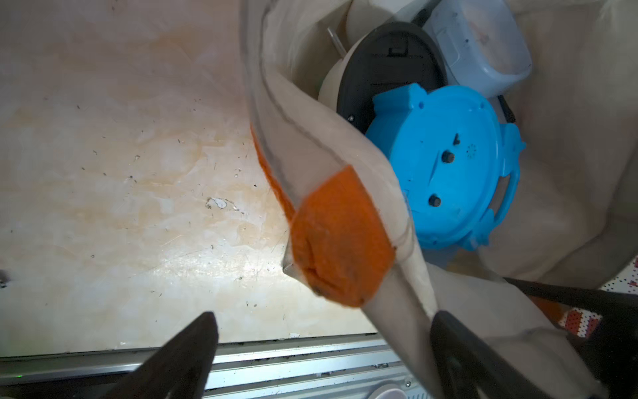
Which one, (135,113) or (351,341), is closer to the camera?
(135,113)

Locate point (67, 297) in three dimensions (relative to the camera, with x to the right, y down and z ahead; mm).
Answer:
(-244, 90, 214)

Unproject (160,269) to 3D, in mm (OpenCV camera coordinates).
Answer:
(-171, 72, 237)

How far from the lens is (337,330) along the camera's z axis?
325 mm

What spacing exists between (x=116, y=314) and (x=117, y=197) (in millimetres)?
114

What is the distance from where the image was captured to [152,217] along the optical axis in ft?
0.752

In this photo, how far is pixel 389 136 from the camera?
5.68 inches

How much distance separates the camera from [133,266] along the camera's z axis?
22.8cm

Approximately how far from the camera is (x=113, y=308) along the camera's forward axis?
22.7 centimetres

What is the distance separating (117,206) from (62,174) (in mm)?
48

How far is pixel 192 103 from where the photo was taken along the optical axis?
23.0cm

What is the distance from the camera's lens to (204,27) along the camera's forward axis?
0.225 m

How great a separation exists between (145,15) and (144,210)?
0.568 ft

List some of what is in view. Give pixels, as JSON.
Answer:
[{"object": "pale grey plastic box", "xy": [479, 45]}]

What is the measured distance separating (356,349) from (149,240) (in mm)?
308

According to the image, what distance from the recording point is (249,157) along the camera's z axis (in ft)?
0.835

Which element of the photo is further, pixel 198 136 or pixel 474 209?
pixel 198 136

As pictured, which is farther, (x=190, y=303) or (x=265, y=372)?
(x=265, y=372)
